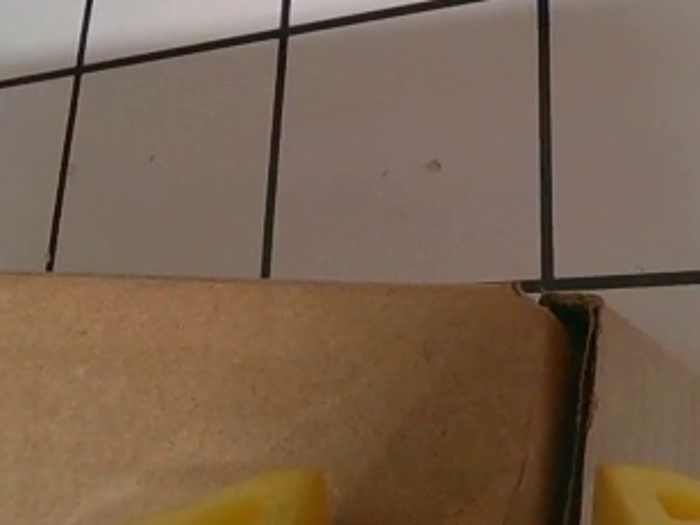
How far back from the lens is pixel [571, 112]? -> Roughly 27.2cm.
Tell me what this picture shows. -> A close view of the upper edge and corner of a brown cardboard box against a pale surface with dark grid lines, with yellow gripper tips at the bottom of the frame.
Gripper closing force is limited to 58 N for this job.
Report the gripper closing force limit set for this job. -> The gripper closing force limit is 58 N.
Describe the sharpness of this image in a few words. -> Somewhat soft and slightly blurry.
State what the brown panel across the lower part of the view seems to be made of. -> It seems to be made of cardboard.
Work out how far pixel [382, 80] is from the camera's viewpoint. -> Roughly 30.7cm.
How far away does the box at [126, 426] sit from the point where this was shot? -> Roughly 11.8cm.
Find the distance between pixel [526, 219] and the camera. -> Roughly 27.2cm.
